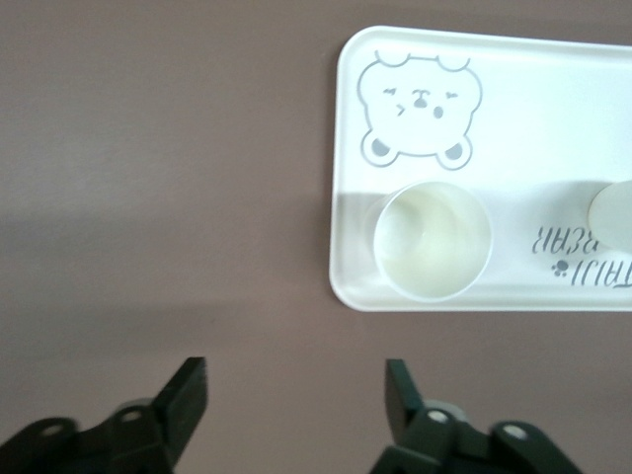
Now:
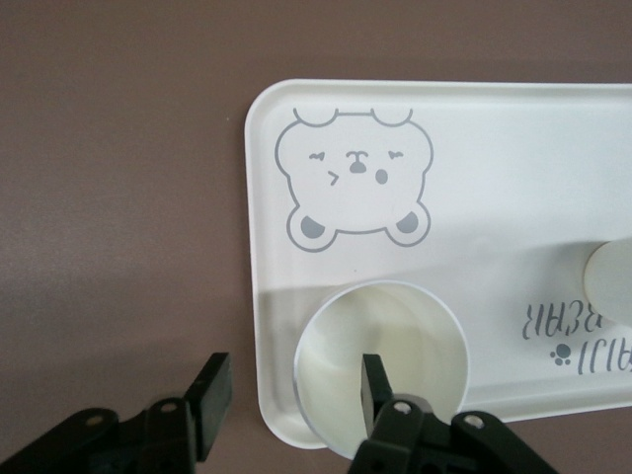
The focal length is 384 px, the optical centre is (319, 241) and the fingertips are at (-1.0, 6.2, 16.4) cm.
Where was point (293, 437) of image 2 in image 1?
[355, 301]
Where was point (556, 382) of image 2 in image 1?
[552, 289]
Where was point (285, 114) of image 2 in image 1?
[368, 54]
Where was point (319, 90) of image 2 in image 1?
[398, 36]
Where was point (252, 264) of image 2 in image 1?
[334, 171]
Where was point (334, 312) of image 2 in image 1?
[392, 214]
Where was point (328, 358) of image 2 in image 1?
[383, 249]
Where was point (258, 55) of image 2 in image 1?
[352, 3]
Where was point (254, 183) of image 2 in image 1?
[339, 108]
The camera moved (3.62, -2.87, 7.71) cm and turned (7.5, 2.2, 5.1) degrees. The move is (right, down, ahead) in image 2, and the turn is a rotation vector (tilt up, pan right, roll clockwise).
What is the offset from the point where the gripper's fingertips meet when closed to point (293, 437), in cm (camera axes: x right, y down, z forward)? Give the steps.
In image 1: (355, 301)
Lens distortion: small
With the camera's turn undone = (355, 301) rotated by (-7.5, -2.2, -5.1) degrees = (349, 351)
Parallax in y = 351 - 437 = -86 px
Pixels from centre = 351 - 241 = 110 px
Depth = (focal length * move down - pixels from centre * move ahead) / parallax = (384 * (-2.87) - 110 * 7.71) / (-86) = (-1102.08 - 848.1) / (-86) = -1950.18 / (-86) = 22.7 cm
Right of the camera = (x - centre x) * depth / focal length = (293 - 319) * 22.7 / 384 = -1.5 cm
Down from the camera = (y - centre y) * depth / focal length = (437 - 241) * 22.7 / 384 = 11.6 cm
Offset = (right, down, depth) - fingertips = (-1.5, 11.6, 22.7) - (-1.0, 6.2, 16.4) = (-0.5, 5.4, 6.3) cm
If I closed now, would that point be between the fingertips? no
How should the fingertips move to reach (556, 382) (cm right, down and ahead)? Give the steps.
In image 1: (552, 289)
Lens distortion: small
With the camera's turn undone = (552, 289) rotated by (-7.5, -2.2, -5.1) degrees = (543, 319)
Parallax in y = 319 - 382 = -63 px
Pixels from centre = 319 - 241 = 78 px
Depth = (focal length * move down - pixels from centre * move ahead) / parallax = (384 * (-2.87) - 78 * 7.71) / (-63) = (-1102.08 - 601.38) / (-63) = -1703.46 / (-63) = 27.0 cm
Right of the camera ~ 16.9 cm
Down from the camera ~ 10.1 cm
Offset = (right, down, depth) - fingertips = (16.9, 10.1, 27.0) - (-1.0, 6.2, 16.4) = (17.9, 3.9, 10.6) cm
If I closed now, would that point be between the fingertips? no
